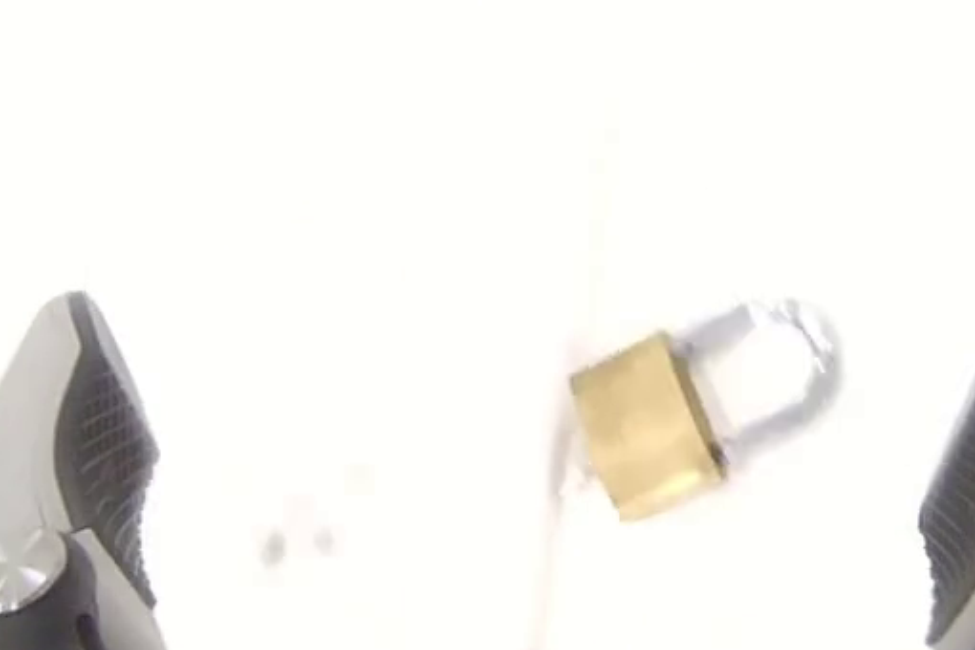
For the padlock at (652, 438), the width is forty millimetres.
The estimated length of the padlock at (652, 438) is seventy-six millimetres.
